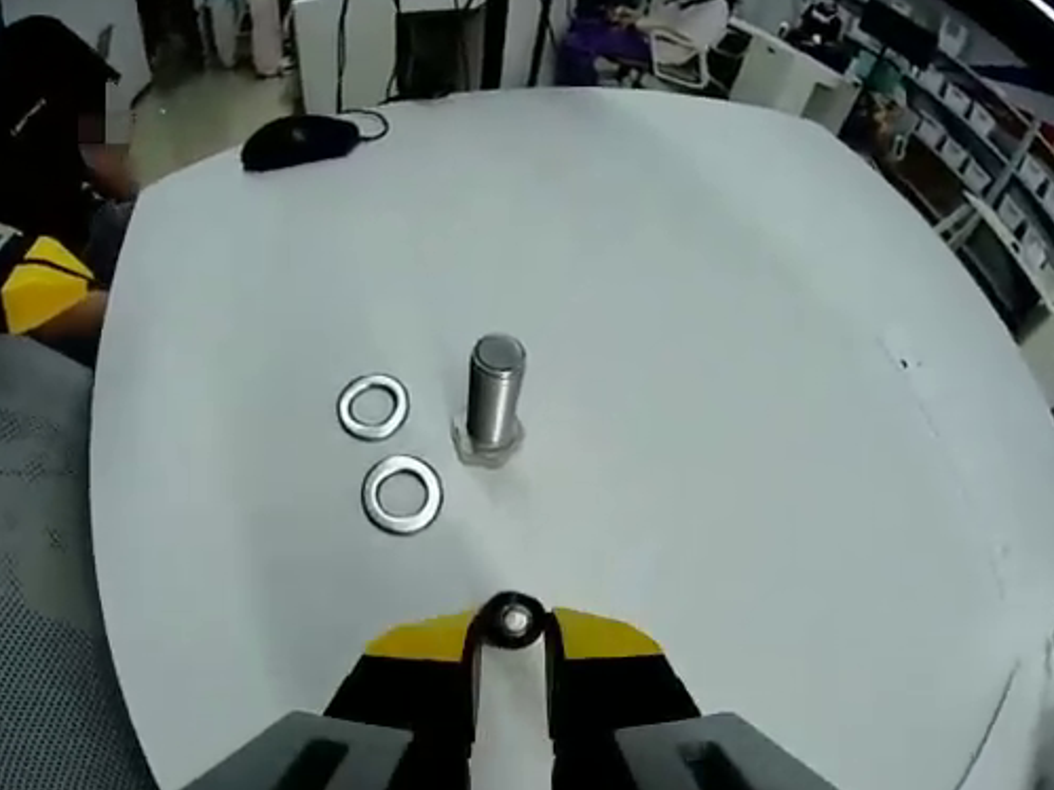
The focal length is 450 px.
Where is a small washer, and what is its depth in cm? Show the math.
Position in the image: (398, 463)
Edges: (362, 495), (442, 495)
Span in pixels = 442 − 362 = 80 px
True span ≈ 3.6 cm
Depth = focal length × true span ÷ span in pixels = 450 × 3.6 ÷ 80 = 20.2 cm
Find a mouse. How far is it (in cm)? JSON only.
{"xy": [294, 140], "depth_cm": 30.6}
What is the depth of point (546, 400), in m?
0.22
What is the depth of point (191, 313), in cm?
23.6
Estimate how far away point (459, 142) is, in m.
0.35
